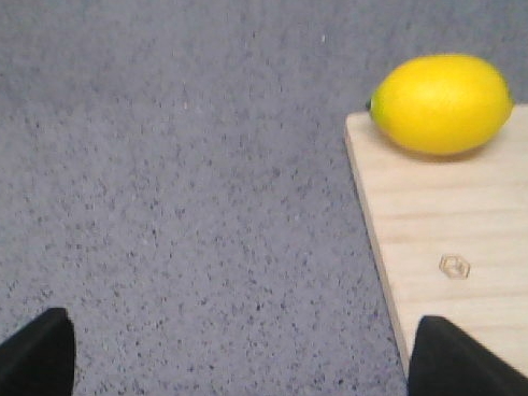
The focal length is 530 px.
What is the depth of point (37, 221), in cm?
35.8
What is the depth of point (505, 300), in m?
0.296
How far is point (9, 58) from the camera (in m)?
0.470
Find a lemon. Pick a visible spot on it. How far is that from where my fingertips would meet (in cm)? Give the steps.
Where the fingertips would meet: at (245, 348), depth ≈ 11.6 cm
Lemon: at (442, 103), depth ≈ 32.3 cm
Forward = object depth - fingertip depth = 32.3 - 11.6 = 20.7 cm
Right of the fingertips ≈ 11.9 cm
Down from the fingertips ≈ -9.0 cm
Distance = √(forward² + right² + down²) = √(20.7² + 11.9² + (-9.0)²) = 25.5 cm
